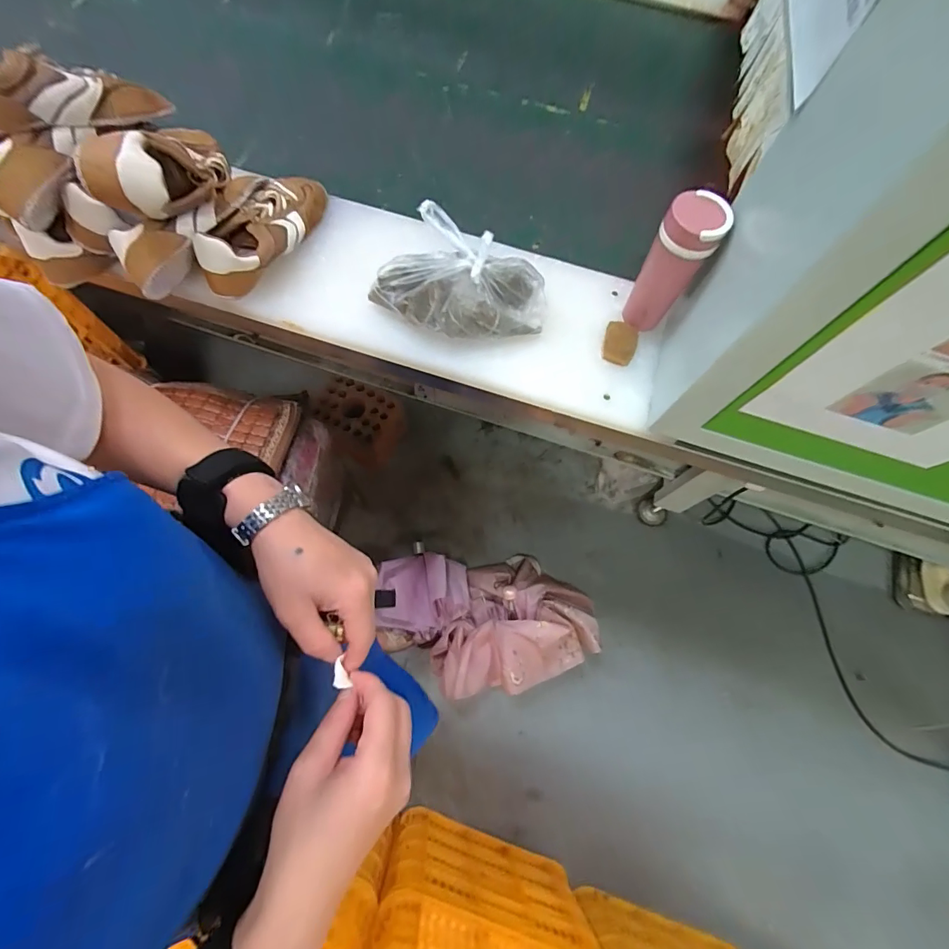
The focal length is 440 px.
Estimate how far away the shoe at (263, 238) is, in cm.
60.8
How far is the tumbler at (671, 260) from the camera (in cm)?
55.6
